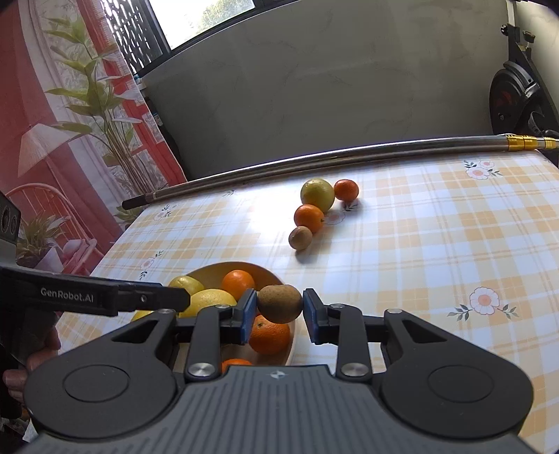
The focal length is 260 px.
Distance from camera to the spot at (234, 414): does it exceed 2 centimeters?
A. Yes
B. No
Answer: A
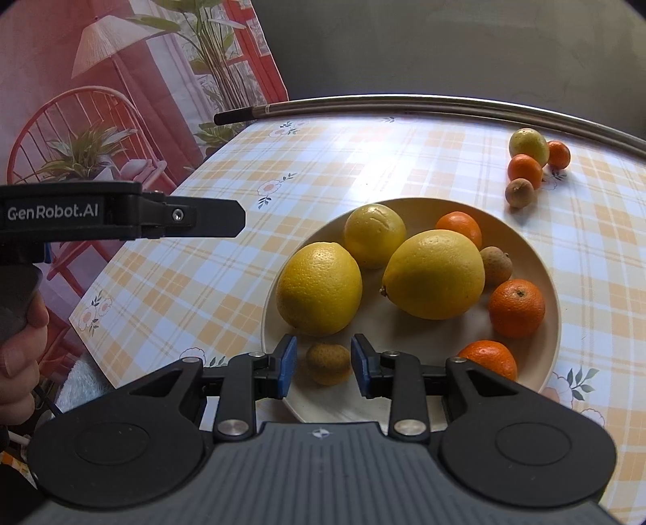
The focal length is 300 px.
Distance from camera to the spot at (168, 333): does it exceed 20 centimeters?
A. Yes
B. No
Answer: A
